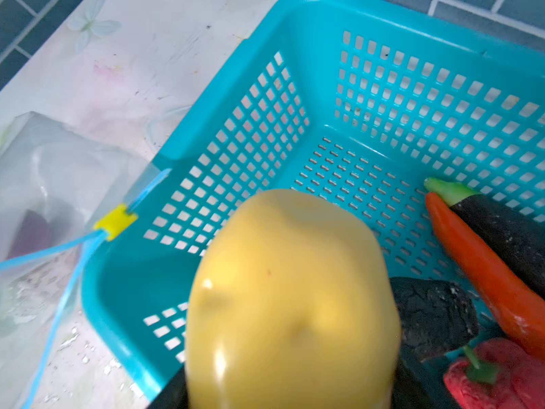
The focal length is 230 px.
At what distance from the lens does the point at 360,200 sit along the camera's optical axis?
225 millimetres

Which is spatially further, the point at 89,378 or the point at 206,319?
the point at 89,378

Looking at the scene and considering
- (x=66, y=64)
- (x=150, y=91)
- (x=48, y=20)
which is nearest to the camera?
(x=150, y=91)

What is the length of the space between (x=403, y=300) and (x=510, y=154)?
12.5 centimetres

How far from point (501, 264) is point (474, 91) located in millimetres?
120

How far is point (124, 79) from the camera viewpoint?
371mm

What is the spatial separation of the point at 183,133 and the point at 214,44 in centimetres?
24.0

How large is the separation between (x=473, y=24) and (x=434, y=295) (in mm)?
298

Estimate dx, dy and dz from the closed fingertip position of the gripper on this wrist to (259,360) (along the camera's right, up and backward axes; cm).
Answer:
(-1.2, 1.8, 3.6)

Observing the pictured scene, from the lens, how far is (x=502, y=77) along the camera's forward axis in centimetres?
12.7

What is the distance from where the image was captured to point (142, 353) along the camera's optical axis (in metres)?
0.13

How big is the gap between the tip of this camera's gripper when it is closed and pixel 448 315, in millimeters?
113

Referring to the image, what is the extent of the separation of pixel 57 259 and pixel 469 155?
455mm

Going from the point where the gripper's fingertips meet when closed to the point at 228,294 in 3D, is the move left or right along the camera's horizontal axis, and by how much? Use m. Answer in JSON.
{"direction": "left", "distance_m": 0.021}

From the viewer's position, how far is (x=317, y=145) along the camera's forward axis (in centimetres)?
24.9

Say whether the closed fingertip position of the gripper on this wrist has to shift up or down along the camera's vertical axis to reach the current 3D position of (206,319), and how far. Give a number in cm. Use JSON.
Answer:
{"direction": "up", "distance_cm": 2.5}

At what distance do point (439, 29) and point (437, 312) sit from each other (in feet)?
0.55

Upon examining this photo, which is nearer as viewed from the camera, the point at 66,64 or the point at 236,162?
the point at 236,162

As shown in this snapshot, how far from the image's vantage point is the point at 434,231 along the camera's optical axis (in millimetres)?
195

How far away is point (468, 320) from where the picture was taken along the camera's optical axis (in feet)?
0.43

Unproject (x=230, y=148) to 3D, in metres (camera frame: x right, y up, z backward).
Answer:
(-0.033, 0.042, -0.194)

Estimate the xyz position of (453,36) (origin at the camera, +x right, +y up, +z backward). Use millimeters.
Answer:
(111, 97, -134)

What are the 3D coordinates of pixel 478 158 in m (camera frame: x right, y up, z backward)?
(0.162, 0.034, -0.166)

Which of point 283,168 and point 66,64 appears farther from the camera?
point 66,64

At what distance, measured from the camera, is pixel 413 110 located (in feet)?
0.58

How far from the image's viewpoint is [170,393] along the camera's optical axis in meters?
0.07

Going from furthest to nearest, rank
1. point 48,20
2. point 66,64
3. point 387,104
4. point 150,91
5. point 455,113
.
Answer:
1. point 48,20
2. point 66,64
3. point 150,91
4. point 387,104
5. point 455,113
